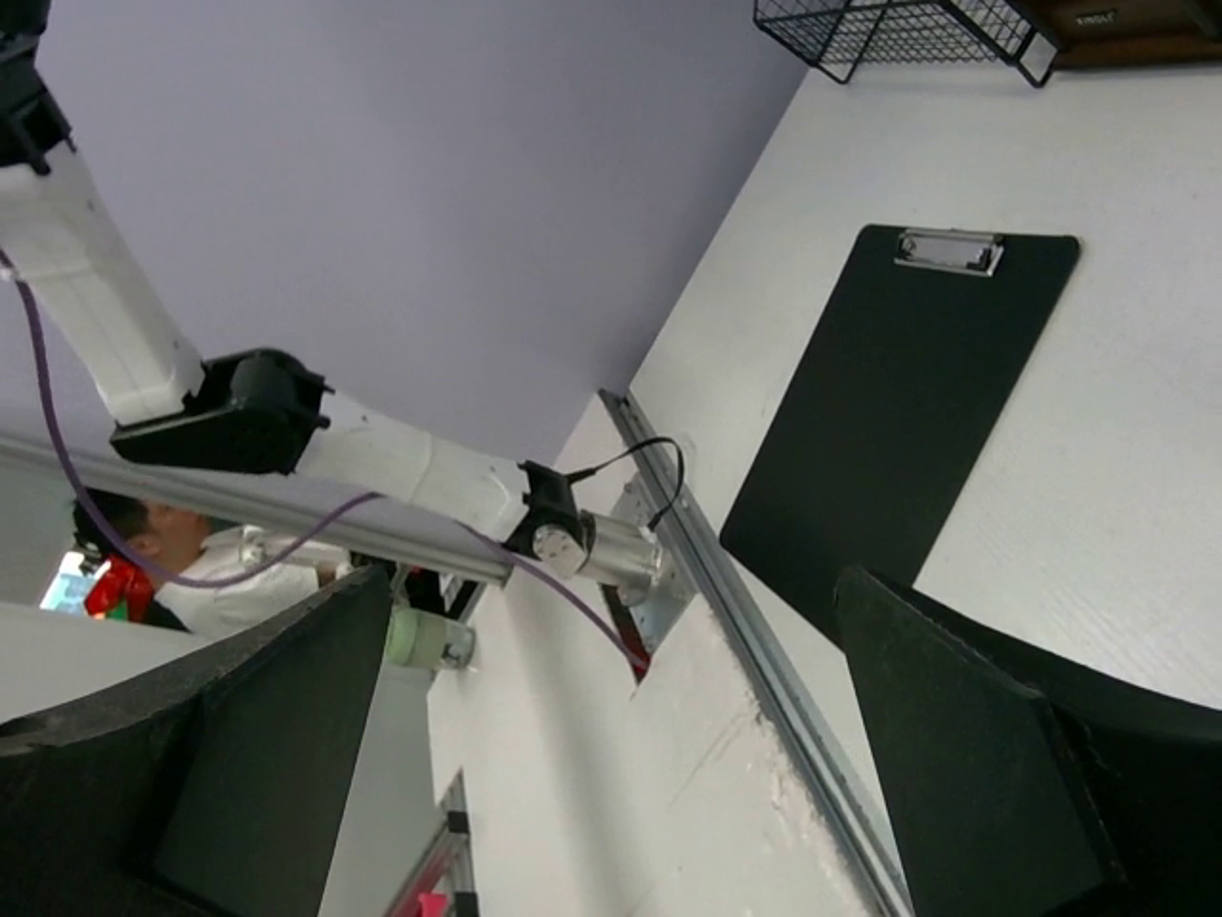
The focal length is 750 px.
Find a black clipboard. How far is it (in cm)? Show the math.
Pixel: (936, 316)
Opposite edges: (788, 603), (976, 233)
Span in pixels = √((976 − 788)² + (603 − 233)²) = 415 px
Real span ≈ 30.4 cm
Depth = focal length × real span ÷ span in pixels = 750 × 30.4 ÷ 415 = 54.9 cm
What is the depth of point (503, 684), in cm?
100.1
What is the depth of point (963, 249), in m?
0.536
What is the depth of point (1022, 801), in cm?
8.1
